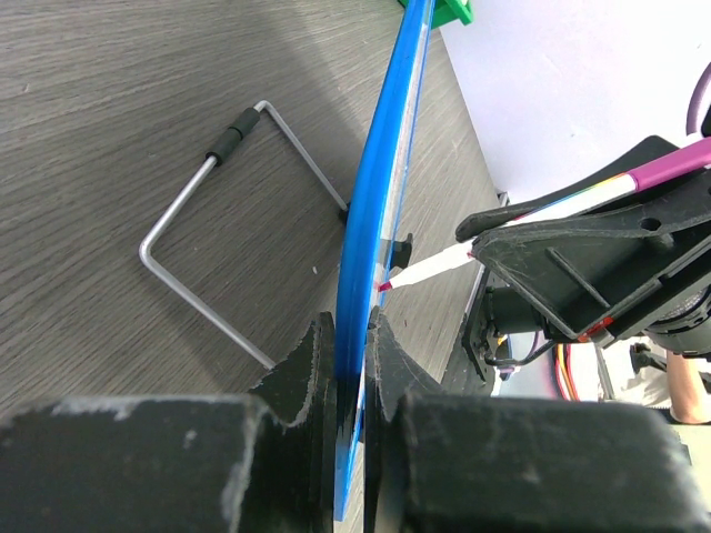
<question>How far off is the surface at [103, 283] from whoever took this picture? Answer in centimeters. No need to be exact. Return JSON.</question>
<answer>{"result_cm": 18}</answer>
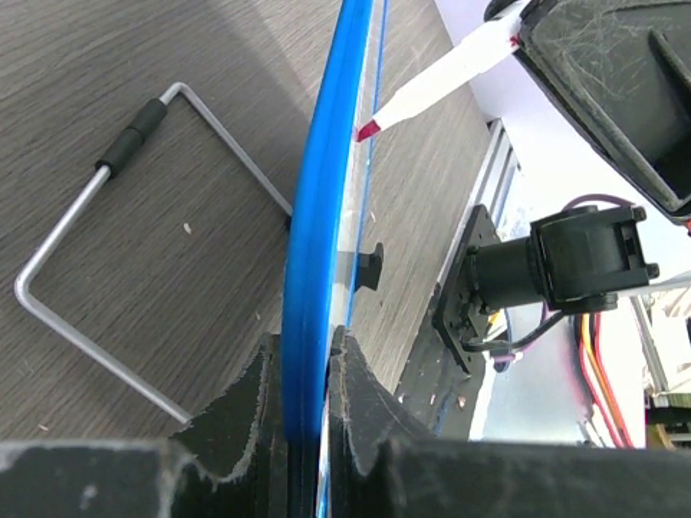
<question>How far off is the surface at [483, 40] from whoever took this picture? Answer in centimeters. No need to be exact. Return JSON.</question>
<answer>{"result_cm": 15}</answer>
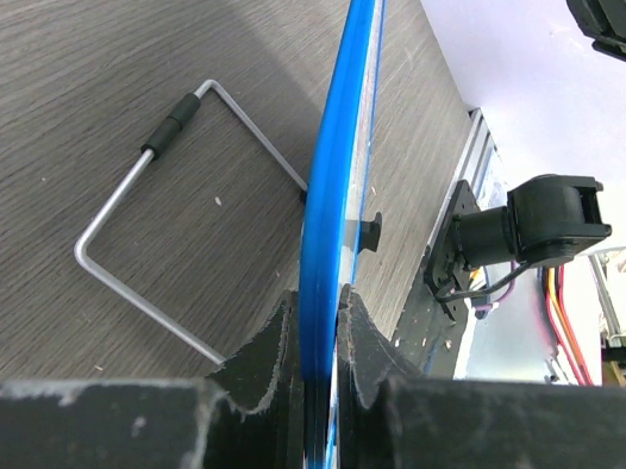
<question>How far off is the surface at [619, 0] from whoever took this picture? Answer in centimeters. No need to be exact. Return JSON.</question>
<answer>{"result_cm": 21}</answer>
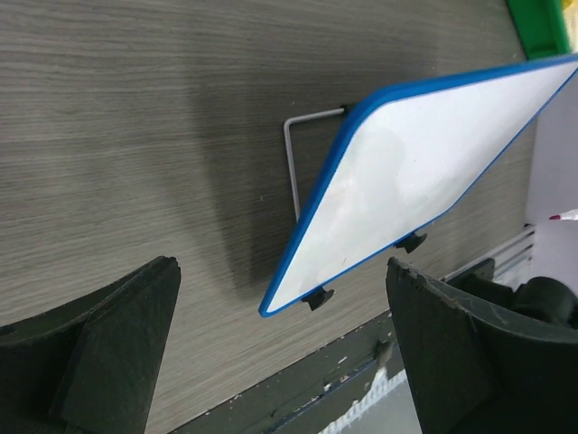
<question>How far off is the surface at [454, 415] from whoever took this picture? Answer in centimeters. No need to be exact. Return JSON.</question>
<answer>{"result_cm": 9}</answer>
